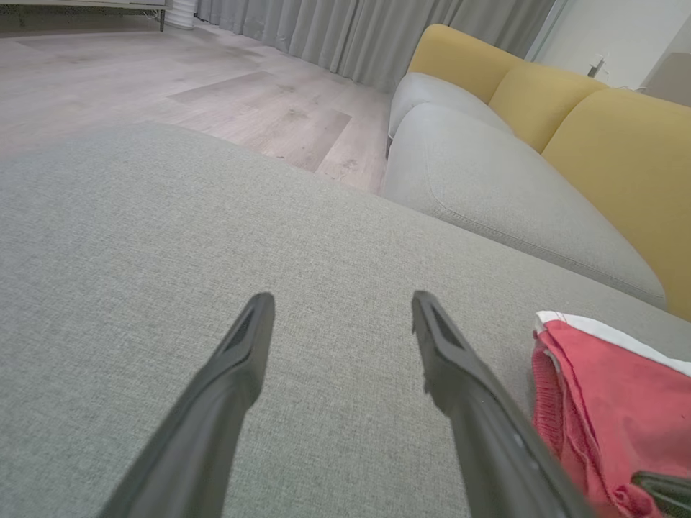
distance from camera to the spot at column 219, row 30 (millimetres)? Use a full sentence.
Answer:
The camera is separated from the spot at column 219, row 30 by 3265 millimetres.
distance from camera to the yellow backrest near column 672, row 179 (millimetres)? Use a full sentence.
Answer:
The camera is separated from the yellow backrest near column 672, row 179 by 840 millimetres.
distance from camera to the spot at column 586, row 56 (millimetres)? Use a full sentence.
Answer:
The camera is separated from the spot at column 586, row 56 by 2121 millimetres.
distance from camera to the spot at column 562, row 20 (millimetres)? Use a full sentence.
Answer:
The camera is separated from the spot at column 562, row 20 by 2679 millimetres.
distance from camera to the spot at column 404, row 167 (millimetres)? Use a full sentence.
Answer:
The camera is separated from the spot at column 404, row 167 by 930 millimetres.
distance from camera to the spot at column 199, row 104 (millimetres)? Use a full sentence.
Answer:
The camera is separated from the spot at column 199, row 104 by 1590 millimetres.
